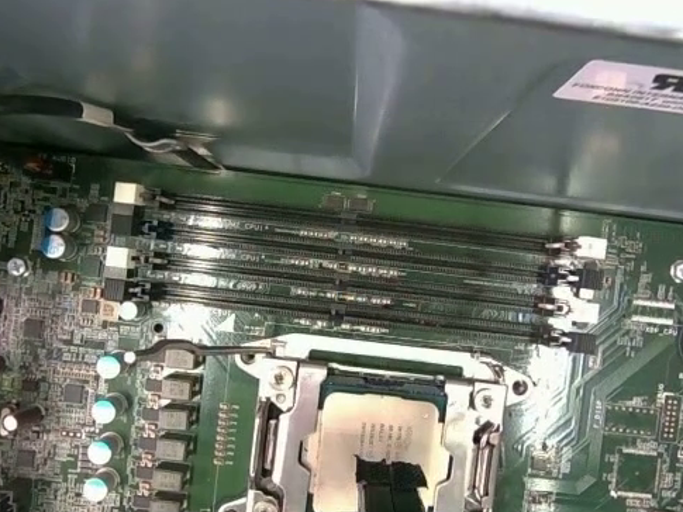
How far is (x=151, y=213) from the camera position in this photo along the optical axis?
0.185 m

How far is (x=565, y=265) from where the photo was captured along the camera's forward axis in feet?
0.607

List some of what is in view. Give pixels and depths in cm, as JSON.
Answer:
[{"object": "socket", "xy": [275, 425], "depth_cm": 18.9}]

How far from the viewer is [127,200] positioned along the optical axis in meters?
0.178

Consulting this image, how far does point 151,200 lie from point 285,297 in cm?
5.4

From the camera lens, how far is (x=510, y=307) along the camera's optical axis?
19.2 centimetres

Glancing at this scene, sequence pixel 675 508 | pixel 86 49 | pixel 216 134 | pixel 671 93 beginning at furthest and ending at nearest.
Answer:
pixel 675 508, pixel 216 134, pixel 86 49, pixel 671 93

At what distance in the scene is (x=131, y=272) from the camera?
18.0cm

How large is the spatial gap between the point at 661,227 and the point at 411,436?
115mm

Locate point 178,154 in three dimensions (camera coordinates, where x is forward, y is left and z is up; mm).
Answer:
(188, 54, 34)

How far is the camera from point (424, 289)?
0.632ft

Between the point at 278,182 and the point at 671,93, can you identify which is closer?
the point at 671,93

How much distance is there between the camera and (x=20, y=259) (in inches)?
7.64

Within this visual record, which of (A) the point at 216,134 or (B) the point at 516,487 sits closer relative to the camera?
(A) the point at 216,134

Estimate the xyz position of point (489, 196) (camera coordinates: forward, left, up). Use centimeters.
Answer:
(19.1, -5.1, 2.1)

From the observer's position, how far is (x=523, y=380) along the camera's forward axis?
0.633 ft

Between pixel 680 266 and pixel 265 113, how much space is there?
15.4 cm

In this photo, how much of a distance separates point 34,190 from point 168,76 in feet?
0.358
